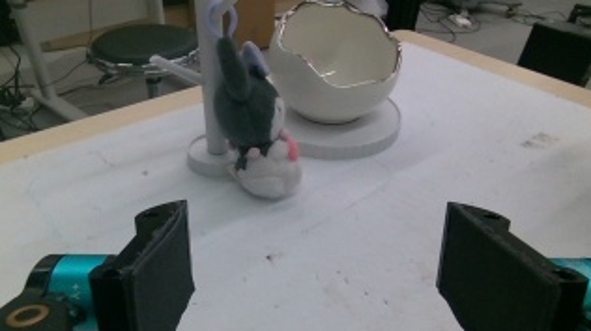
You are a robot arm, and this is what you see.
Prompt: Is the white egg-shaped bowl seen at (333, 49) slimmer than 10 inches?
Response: Yes.

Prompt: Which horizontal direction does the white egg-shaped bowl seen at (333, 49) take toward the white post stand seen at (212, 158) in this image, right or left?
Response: Left.

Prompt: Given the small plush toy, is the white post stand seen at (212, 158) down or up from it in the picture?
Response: Down.

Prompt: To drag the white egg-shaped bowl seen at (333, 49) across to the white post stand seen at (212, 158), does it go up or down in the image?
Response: Down.

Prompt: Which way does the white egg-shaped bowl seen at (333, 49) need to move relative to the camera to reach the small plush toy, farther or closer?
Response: Closer.

